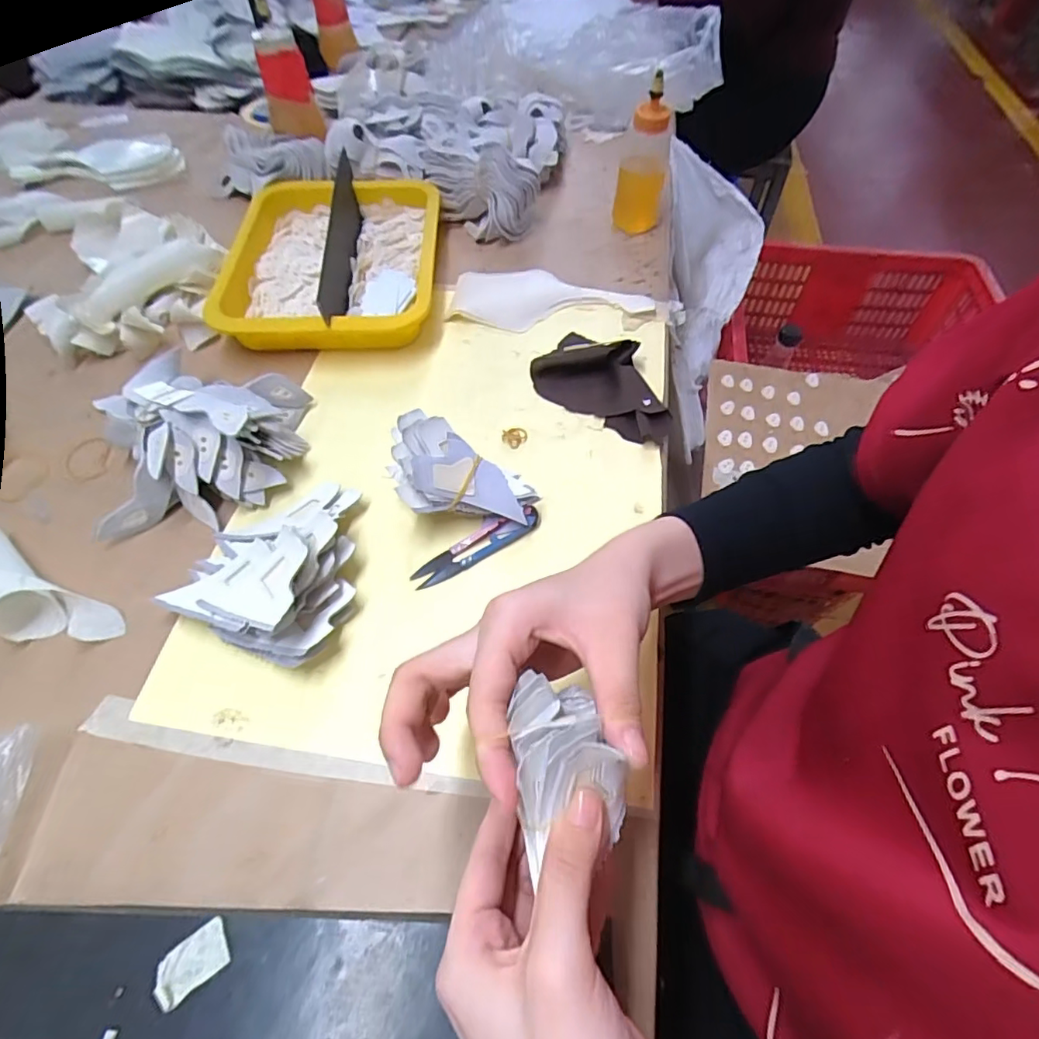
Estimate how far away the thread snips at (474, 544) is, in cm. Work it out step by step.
Endpoints: (412, 580), (537, 508)
Real span ~ 10.3 cm
Apparent span = sqrt((537 - 412)**2 + (580 - 508)**2) = 144 px
Focal length ~ 560 px
Depth = focal length * real span / apparent span = 560 * 10.3 / 144 = 40.1 cm
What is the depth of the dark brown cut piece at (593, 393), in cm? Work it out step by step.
Endpoints: (533, 359), (669, 428)
Real span ~ 13.1 cm
Apparent span = sqrt((669 - 533)**2 + (428 - 359)**2) = 153 px
Depth = focal length * real span / apparent span = 560 * 13.1 / 153 = 47.9 cm
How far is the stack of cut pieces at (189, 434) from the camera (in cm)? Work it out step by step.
Endpoints: (93, 404), (313, 403)
Real span ~ 16.6 cm
Apparent span = sqrt((313 - 93)**2 + (404 - 403)**2) = 220 px
Depth = focal length * real span / apparent span = 560 * 16.6 / 220 = 42.3 cm
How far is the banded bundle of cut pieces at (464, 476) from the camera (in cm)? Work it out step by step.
Endpoints: (397, 419), (533, 525)
Real span ~ 12.1 cm
Apparent span = sqrt((533 - 397)**2 + (525 - 419)**2) = 172 px
Depth = focal length * real span / apparent span = 560 * 12.1 / 172 = 39.4 cm
